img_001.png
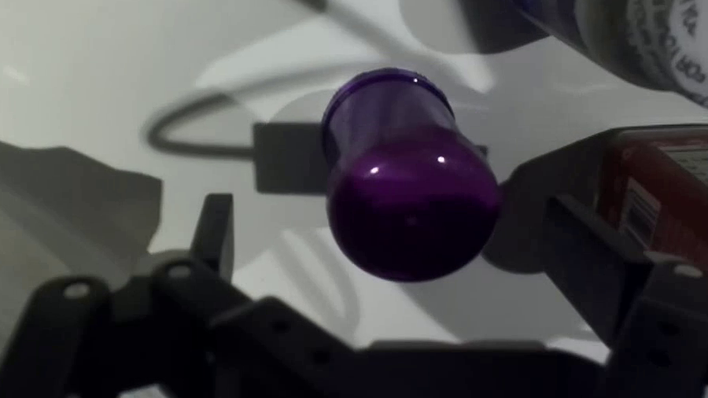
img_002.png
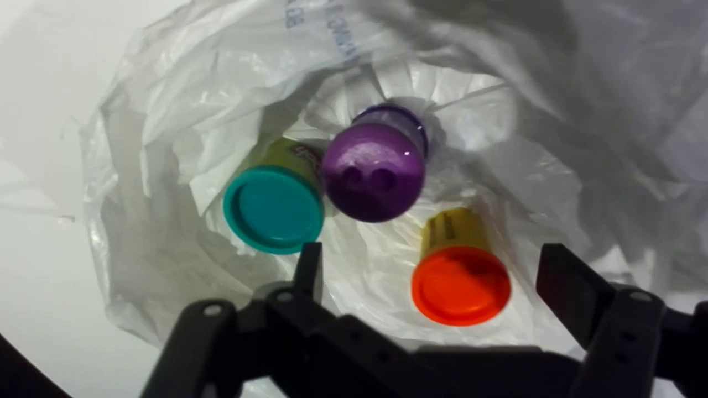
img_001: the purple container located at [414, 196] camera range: 5.3 inches
